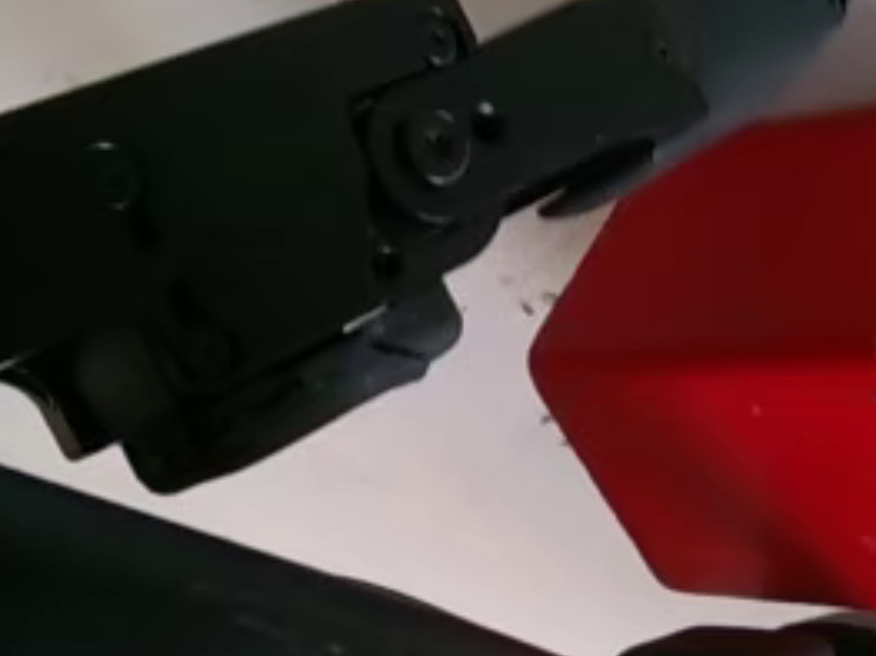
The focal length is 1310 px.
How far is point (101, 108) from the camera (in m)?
0.081
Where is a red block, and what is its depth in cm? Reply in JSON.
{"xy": [817, 357], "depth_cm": 13.8}
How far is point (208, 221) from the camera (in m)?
0.085
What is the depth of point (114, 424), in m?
0.088
